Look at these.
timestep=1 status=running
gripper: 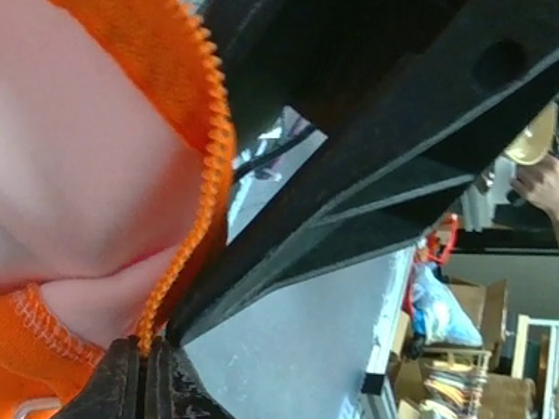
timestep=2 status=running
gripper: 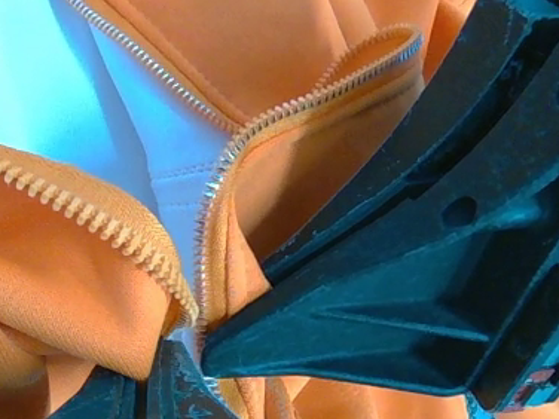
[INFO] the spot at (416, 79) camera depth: 199 mm.
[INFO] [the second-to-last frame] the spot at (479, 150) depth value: 153 mm.
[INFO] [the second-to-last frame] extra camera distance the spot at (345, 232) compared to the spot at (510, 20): 44 mm.
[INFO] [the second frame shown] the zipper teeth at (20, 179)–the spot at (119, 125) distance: 134 mm.
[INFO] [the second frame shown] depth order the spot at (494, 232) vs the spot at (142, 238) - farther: The spot at (494, 232).
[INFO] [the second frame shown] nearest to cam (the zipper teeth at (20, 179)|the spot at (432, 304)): The zipper teeth at (20, 179).
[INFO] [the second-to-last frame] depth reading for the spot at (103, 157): 132 mm.
